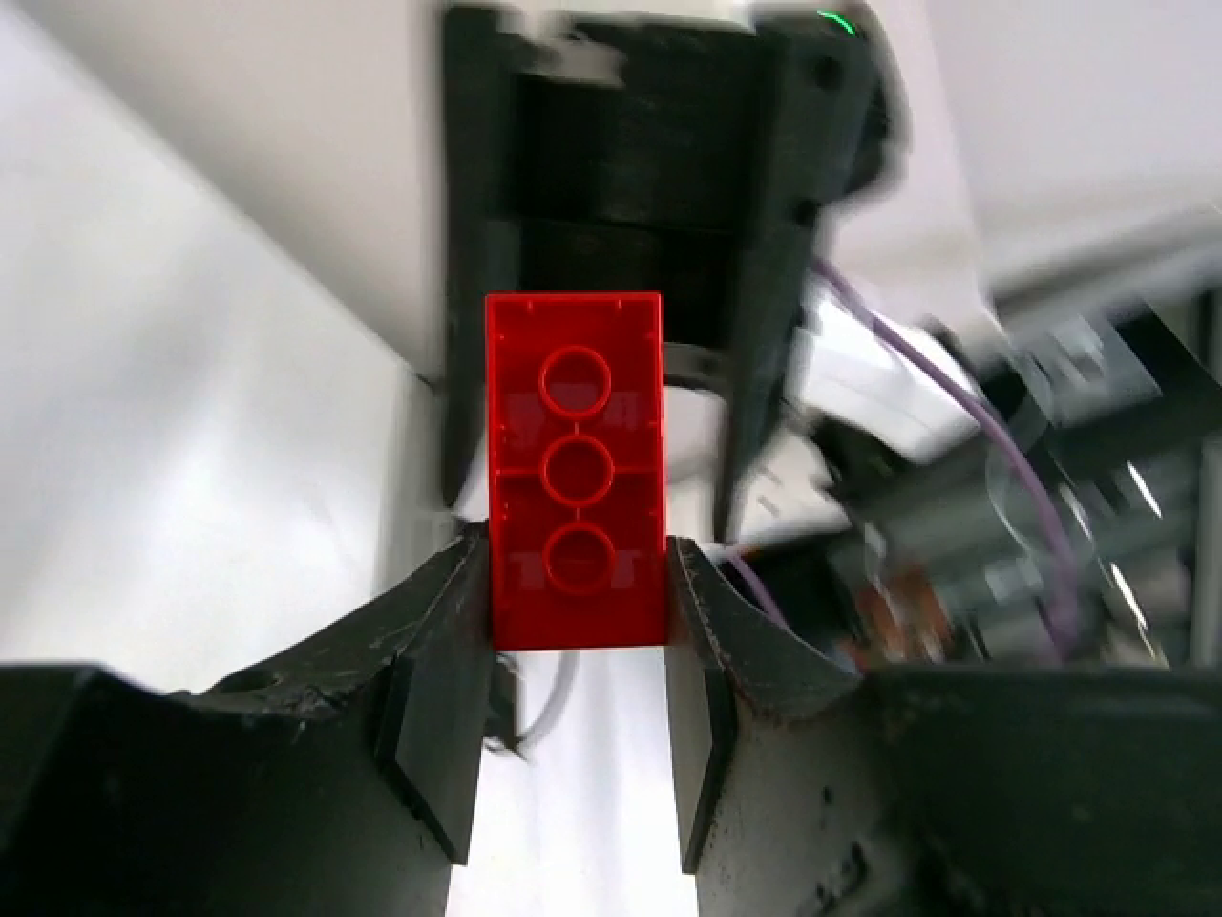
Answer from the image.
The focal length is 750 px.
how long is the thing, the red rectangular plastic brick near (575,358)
2.5 inches
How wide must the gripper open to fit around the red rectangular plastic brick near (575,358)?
1.2 inches
